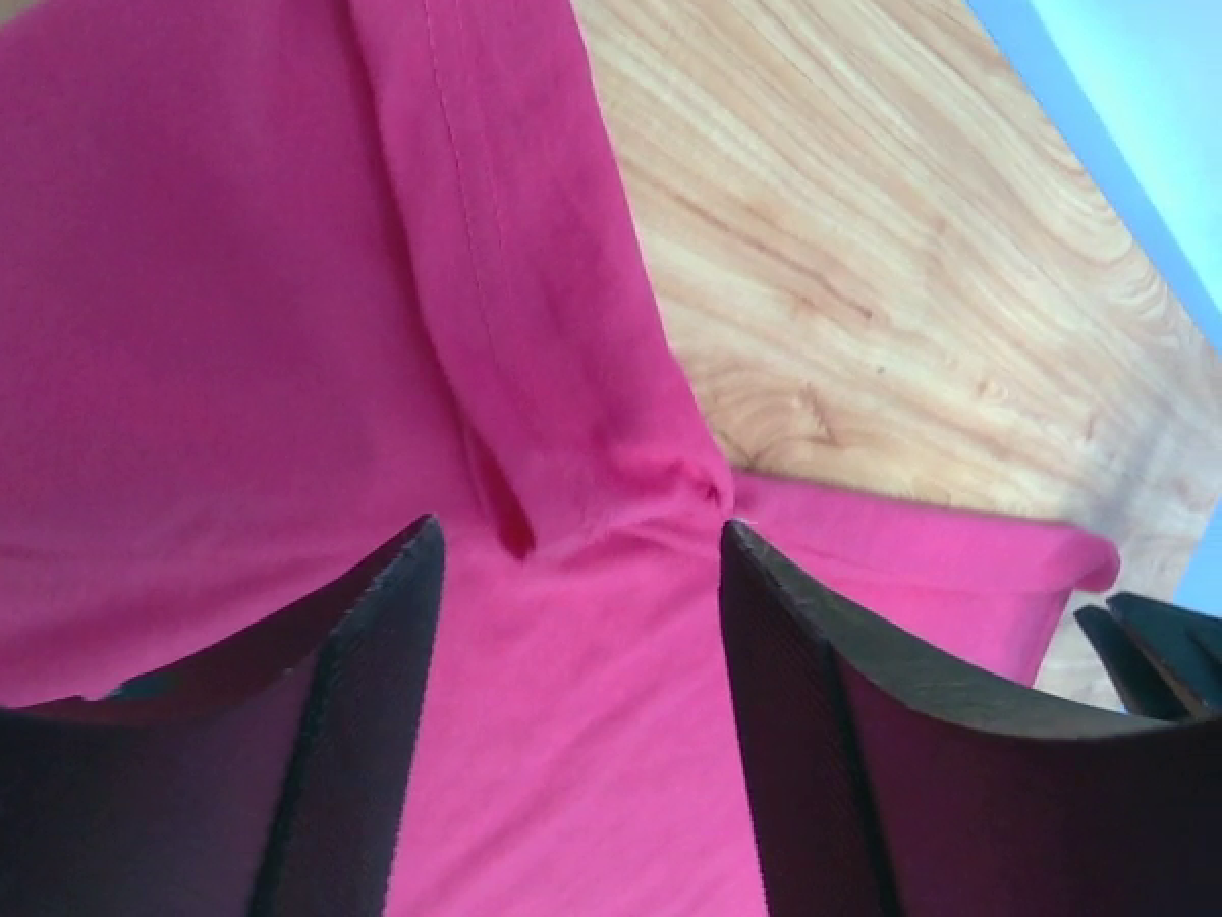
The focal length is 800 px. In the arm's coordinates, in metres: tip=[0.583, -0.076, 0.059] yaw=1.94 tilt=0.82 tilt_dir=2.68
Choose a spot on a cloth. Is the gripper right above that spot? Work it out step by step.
Cloth: at (282, 284)
Where the gripper would land: (466, 475)
Gap right in the image ≈ -0.036 m
Gap up in the image ≈ 0.046 m
Image right, in the arm's axes = (cos(yaw), sin(yaw)) = (cos(1.94), sin(1.94)) = (-0.361, 0.933)
Image up, in the arm's axes = (-sin(yaw), cos(yaw)) = (-0.933, -0.361)
Move = gap right × image right + gap up × image up = -0.036 × (-0.361, 0.933) + 0.046 × (-0.933, -0.361) = (-0.030, -0.050) m
New position = tip + move = (0.583, -0.076) + (-0.030, -0.050) = (0.553, -0.126) m
Length of the move = √((-0.030)² + (-0.050)²) = 0.058 m
Lined up (within 0.02 m)? 0.058 ≥ 0.02, so no
